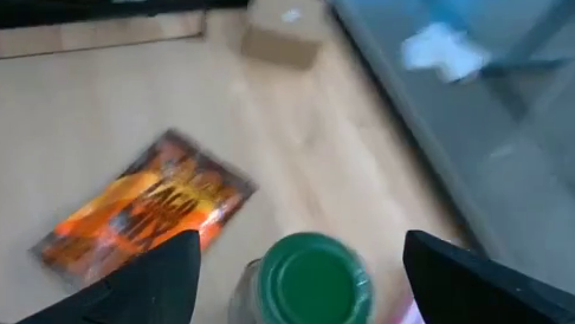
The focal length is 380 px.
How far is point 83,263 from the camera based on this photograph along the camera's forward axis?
0.201m

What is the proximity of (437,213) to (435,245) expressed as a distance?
427mm

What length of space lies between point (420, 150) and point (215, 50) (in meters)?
0.321

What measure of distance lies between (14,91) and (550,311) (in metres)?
0.330

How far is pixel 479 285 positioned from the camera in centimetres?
7.5

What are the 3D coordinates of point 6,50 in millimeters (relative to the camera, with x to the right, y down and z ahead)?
(-355, -141, 469)

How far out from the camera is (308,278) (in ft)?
0.429

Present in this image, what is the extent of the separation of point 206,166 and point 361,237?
23.8cm

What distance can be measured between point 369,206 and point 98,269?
33.8 cm

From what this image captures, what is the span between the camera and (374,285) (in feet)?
1.363

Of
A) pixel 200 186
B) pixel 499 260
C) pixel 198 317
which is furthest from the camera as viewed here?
pixel 499 260

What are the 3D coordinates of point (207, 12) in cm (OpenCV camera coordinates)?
(-12.5, -23.1, 59.7)

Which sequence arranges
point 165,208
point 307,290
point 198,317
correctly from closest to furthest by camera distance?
point 307,290
point 198,317
point 165,208

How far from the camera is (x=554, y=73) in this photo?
2.306 ft

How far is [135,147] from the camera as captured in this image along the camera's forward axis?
0.270 m

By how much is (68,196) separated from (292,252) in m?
0.177

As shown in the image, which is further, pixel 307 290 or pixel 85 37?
pixel 85 37

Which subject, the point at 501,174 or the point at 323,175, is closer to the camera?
the point at 323,175

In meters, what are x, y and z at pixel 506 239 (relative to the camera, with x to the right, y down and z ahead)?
(0.273, 0.097, 0.484)

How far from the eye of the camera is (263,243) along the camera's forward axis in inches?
9.98

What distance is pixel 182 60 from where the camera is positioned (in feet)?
1.072

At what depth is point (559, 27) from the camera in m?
0.713

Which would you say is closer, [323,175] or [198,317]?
[198,317]
